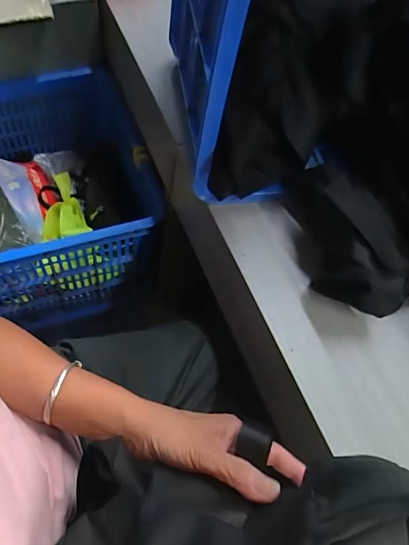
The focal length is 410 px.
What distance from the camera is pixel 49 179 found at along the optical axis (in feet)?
3.040

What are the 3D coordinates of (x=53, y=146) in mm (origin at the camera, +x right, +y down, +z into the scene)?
(-360, -291, 917)

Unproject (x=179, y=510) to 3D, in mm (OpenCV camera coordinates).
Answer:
(-22, 176, 296)

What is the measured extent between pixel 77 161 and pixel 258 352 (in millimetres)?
640

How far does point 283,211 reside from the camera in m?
0.565

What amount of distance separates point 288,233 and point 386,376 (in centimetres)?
20.2

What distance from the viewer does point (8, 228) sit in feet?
2.508

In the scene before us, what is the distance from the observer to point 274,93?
448 millimetres

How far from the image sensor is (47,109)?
841 millimetres

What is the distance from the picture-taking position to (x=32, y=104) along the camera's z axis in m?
0.823

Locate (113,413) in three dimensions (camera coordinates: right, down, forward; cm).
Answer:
(-8.2, 12.3, 34.3)

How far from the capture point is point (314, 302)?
51.8 centimetres

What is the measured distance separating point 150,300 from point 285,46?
613 millimetres

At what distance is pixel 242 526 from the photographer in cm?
28.9

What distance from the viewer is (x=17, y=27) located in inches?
26.23
